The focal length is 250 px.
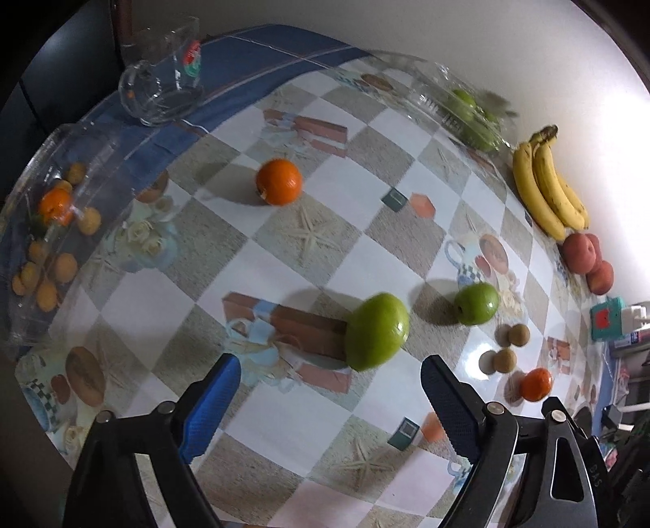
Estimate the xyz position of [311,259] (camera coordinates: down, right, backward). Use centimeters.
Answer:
(-2.0, -1.3, -18.5)

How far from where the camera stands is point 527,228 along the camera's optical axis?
0.267 m

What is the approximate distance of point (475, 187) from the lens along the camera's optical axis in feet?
0.833

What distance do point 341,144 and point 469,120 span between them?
0.690ft

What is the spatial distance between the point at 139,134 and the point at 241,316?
0.239 meters

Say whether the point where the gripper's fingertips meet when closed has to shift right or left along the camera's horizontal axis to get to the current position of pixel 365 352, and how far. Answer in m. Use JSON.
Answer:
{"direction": "right", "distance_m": 0.022}

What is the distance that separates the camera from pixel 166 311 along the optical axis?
0.149 meters

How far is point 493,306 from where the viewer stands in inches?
6.90

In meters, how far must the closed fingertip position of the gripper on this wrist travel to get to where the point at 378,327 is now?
0.035

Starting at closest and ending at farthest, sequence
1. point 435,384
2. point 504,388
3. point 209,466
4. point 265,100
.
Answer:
point 435,384, point 209,466, point 504,388, point 265,100

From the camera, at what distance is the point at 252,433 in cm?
14.3

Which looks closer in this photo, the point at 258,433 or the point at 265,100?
the point at 258,433

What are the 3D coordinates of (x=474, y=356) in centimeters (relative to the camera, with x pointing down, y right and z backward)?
(6.5, 13.5, -19.8)

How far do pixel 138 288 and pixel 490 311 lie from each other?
0.278 metres

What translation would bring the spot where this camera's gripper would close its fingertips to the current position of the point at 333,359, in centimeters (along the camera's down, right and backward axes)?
(1.6, 0.3, -3.8)

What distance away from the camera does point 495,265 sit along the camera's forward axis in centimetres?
23.1

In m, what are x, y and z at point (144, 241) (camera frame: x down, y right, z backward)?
(-0.035, -0.146, -0.156)

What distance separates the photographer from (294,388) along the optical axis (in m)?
0.157

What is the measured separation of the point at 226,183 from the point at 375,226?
5.22 inches

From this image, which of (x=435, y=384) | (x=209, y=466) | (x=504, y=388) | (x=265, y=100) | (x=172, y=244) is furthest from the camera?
(x=265, y=100)

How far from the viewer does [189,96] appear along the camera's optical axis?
19.2 cm

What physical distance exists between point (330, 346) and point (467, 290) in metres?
0.119

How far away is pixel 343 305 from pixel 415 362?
0.244 feet

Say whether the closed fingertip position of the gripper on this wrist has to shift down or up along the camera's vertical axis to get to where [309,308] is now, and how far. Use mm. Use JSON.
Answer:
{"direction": "up", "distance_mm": 19}

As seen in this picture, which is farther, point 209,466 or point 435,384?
point 209,466

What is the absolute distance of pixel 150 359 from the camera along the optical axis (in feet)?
0.452

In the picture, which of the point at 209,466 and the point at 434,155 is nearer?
the point at 209,466
